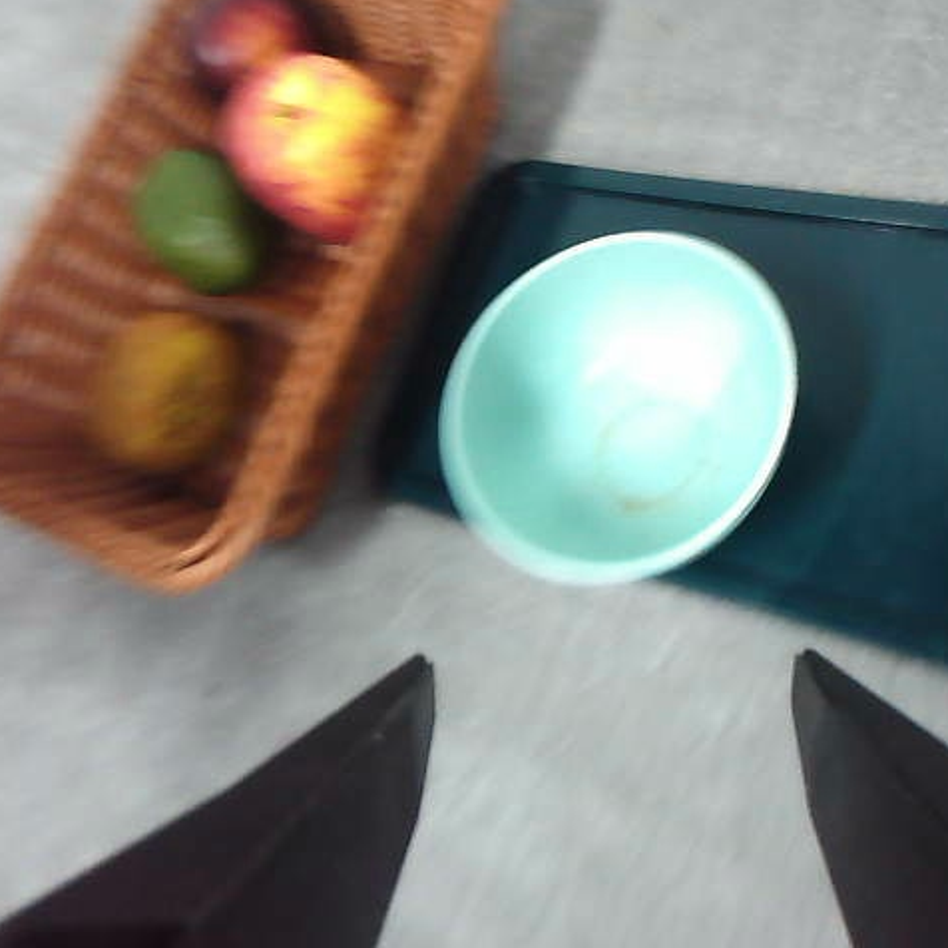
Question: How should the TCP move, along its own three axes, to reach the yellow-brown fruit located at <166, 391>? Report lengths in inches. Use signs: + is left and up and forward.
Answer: [7.1, -1.2, 9.8]

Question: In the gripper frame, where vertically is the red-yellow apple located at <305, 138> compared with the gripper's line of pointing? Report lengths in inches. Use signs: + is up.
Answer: 2.5

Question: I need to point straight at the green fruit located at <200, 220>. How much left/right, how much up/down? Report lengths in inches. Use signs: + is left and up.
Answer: [6.8, 1.3]

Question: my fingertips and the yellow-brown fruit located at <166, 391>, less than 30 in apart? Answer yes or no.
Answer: yes

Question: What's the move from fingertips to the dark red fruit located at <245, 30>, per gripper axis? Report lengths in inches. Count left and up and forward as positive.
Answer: [6.4, 4.3, 13.4]

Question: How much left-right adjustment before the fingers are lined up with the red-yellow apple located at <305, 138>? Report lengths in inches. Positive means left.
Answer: 4.7

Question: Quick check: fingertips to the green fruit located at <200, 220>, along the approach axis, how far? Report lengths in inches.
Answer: 11.4

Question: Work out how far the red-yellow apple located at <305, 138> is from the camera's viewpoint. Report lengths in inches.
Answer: 14.0

